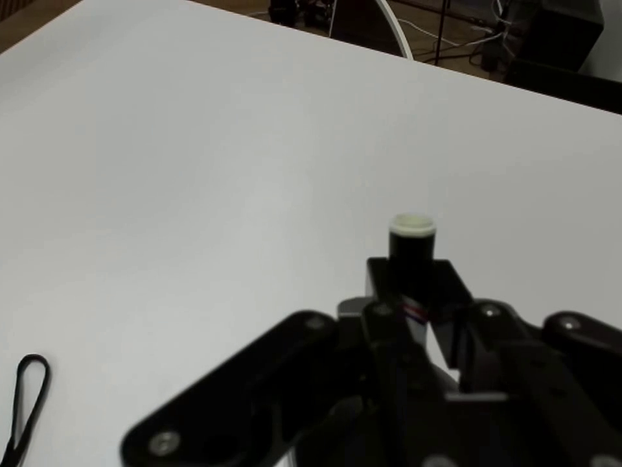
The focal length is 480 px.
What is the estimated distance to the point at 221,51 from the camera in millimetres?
603

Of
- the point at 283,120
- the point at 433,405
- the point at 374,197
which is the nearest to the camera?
the point at 433,405

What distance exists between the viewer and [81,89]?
0.516 meters

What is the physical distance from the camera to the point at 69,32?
1.921 feet

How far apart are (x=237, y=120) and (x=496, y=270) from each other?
0.306m

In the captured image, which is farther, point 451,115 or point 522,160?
point 451,115

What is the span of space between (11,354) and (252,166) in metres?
0.252

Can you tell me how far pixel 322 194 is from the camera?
18.03 inches

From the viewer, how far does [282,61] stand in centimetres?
60.6

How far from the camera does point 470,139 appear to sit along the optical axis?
1.806ft

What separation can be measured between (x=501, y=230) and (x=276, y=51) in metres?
0.367

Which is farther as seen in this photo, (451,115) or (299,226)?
(451,115)

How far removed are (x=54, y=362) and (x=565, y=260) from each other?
0.434 meters

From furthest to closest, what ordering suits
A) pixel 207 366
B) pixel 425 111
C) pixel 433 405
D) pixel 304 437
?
pixel 425 111
pixel 207 366
pixel 304 437
pixel 433 405

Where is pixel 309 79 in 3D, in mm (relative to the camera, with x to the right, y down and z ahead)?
(-2, -191, 590)

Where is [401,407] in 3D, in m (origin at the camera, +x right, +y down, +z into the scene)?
(0.016, 0.031, 0.084)

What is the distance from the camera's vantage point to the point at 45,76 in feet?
1.713

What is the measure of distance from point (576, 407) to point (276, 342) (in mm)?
63

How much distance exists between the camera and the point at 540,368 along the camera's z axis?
9.4cm

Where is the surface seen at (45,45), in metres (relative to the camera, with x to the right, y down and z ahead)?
(-0.307, -0.218, 0.562)

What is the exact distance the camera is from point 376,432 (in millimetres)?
86

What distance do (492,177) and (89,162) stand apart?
0.407 meters

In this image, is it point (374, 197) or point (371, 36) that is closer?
point (374, 197)
